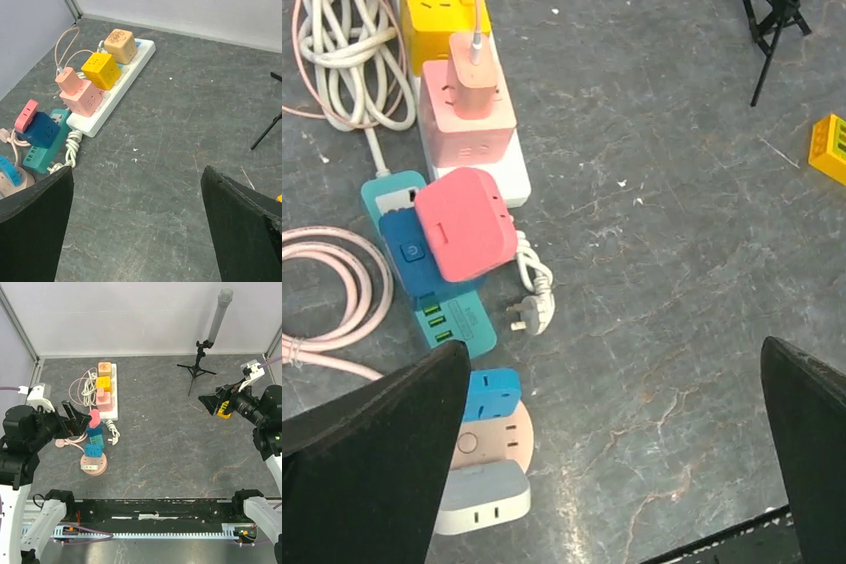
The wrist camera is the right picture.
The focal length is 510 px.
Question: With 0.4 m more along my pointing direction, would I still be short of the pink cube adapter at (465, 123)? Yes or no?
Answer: No

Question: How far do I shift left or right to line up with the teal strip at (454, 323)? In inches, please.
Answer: left 4.9

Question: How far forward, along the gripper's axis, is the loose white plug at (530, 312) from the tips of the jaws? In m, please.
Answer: 0.175

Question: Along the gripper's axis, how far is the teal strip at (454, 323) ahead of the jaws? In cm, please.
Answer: 14.5

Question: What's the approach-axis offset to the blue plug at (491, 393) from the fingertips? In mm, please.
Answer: 80

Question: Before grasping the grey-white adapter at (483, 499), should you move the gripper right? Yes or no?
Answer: No

